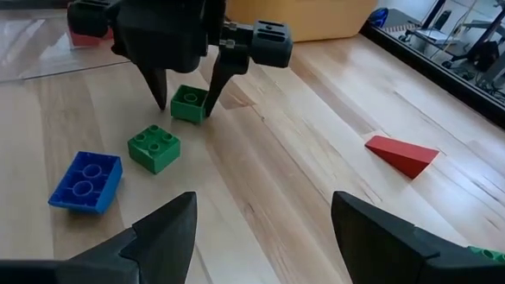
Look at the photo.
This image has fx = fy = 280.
- If the picture were rotated 90 degrees clockwise, would the red block near (408, 156) appear below or above the green block near (155, 146)?
Options: above | below
- below
- Using screen coordinates where y increases downward, is the dy needed to move a cursor from the green block near (155, 146) to the blue block near (84, 192) negative or positive?
Options: negative | positive
- positive
- If the red block near (408, 156) is towed to the left on screen, is it being pulled toward the green block near (155, 146)?
Options: yes | no
- yes
- Which way, left or right, would I slide the gripper in a photo edit to move it away from the blue block near (84, 192)?
Options: left | right
- right
- Which of the green block near (155, 146) or the blue block near (84, 192) leaves more empty space between itself and the top of the image?
Options: the green block | the blue block
- the blue block
